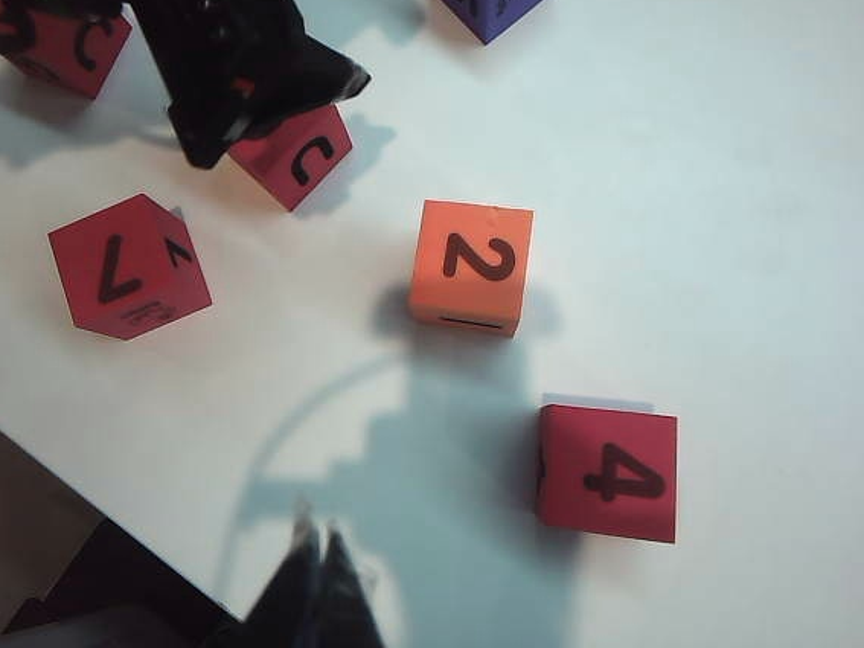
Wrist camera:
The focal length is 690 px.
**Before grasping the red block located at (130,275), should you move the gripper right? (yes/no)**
no

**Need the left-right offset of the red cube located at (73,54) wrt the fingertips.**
left by 168 mm

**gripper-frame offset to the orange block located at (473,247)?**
right by 44 mm, down by 69 mm and forward by 212 mm

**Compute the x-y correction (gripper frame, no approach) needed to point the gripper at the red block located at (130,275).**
left by 116 mm and down by 88 mm

